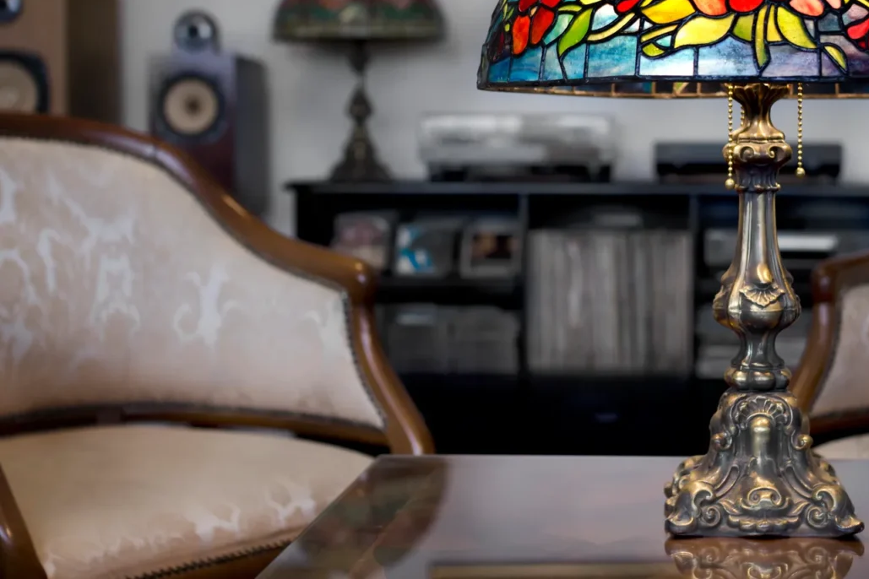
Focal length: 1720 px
[request] Which is nearer in depth, pixel 52,191 or the lamp brass base @ 759,378?
[reply] The lamp brass base @ 759,378
[request] Which is nearer in depth, pixel 390,11 or the pull chain @ 730,148?
[reply] The pull chain @ 730,148
[request] Which is nearer in depth, pixel 840,388 or pixel 524,360?
[reply] Pixel 840,388
[request] What is the true 3D distance from the pull chain @ 730,148 to the lamp brass base @ 759,378 in feet?
[reply] 0.7 ft
